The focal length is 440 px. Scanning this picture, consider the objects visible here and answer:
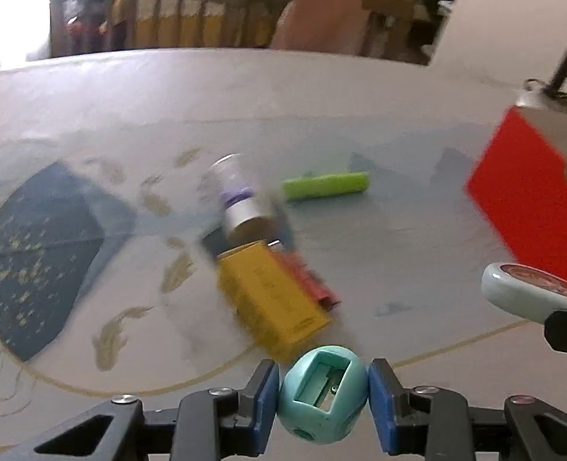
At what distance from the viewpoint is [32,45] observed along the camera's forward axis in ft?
6.897

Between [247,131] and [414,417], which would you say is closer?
[414,417]

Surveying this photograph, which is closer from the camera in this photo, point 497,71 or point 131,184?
point 131,184

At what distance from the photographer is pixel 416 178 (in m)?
0.417

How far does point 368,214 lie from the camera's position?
36.4 centimetres

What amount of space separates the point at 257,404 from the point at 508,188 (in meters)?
0.344

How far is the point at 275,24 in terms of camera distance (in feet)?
3.202

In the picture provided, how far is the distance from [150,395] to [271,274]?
0.098 meters

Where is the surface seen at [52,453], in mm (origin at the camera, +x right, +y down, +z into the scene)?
(-46, 42, 69)

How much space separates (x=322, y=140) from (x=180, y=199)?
0.165 m

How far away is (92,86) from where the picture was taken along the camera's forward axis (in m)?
0.435

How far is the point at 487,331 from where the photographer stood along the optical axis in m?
0.296

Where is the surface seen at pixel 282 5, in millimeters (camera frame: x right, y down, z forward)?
(-11, -533, 950)

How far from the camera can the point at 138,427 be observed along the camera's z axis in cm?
8.4

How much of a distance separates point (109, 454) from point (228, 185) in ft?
0.819

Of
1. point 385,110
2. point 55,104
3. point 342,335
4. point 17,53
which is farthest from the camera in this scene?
point 17,53

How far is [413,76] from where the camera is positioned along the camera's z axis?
609 mm

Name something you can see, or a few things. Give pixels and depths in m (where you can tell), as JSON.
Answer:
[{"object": "small bottle", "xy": [239, 202], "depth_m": 0.298}, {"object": "correction tape dispenser", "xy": [527, 288], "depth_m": 0.175}, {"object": "red binder clip", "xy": [312, 279]}, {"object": "red cardboard box", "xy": [557, 219], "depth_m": 0.310}, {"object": "green tube", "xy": [326, 185], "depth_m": 0.360}, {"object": "table", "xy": [33, 119], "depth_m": 0.381}]
